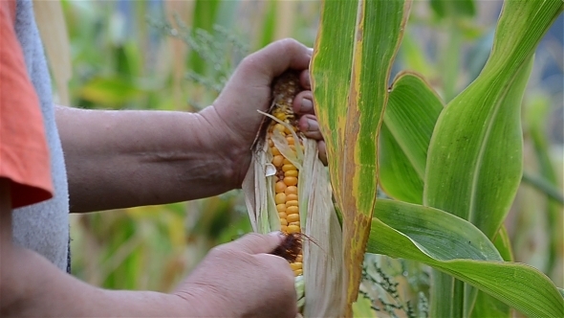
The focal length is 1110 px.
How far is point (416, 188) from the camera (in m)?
1.022
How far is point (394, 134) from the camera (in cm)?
100.7
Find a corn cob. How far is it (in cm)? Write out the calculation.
Position in the image: (282, 162)
Endpoints: (282, 76), (295, 275)
Size in pixels = sqrt((295 - 282)^2 + (275 - 76)^2) = 199 px
Physical size ≈ 17.0 cm
Distance from the camera = focal length * physical size / size in pixels = 1110 * 17.0 / 199 = 94.8 cm
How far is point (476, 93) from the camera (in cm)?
90.2
